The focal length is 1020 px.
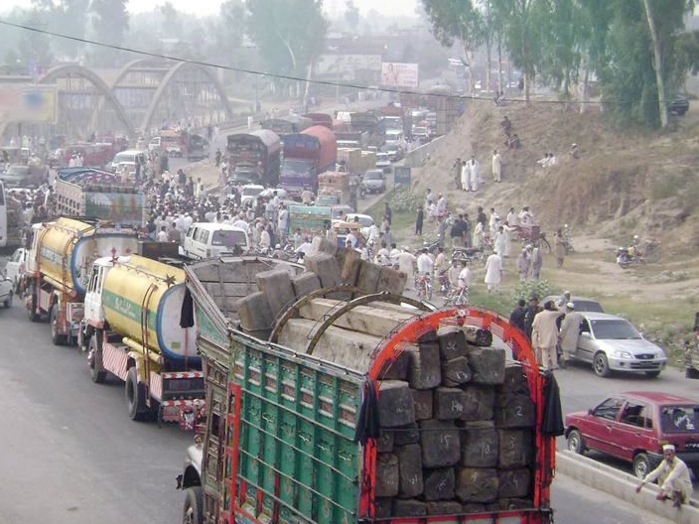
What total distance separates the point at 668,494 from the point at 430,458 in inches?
219

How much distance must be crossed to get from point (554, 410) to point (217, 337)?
3.99 meters

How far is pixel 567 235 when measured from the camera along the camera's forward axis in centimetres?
3623

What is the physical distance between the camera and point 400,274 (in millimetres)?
9844

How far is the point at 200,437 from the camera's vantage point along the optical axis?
11.5 meters

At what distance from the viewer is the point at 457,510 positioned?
7793 mm

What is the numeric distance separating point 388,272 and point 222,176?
1798 inches

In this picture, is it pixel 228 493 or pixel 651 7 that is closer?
pixel 228 493

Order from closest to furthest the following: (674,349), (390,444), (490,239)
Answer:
(390,444)
(674,349)
(490,239)

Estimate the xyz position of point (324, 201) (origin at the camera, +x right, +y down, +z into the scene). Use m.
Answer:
(-1.16, -2.75, 47.03)

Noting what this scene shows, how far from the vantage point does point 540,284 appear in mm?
27690

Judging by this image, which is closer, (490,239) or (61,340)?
(61,340)

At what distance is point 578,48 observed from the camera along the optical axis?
4797 centimetres

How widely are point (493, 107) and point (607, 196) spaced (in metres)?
15.7

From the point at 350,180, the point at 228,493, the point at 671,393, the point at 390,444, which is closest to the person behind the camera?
the point at 390,444

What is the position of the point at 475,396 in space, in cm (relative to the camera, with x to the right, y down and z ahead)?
(97, 104, 789)

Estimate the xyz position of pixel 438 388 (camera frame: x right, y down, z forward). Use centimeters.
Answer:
(67, 96, 776)

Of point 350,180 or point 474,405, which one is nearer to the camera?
point 474,405

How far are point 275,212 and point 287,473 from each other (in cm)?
3067

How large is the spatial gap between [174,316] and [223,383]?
5.49 meters

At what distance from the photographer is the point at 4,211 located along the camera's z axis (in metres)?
35.1

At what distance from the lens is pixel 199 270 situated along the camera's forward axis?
503 inches

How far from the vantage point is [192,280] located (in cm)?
1197
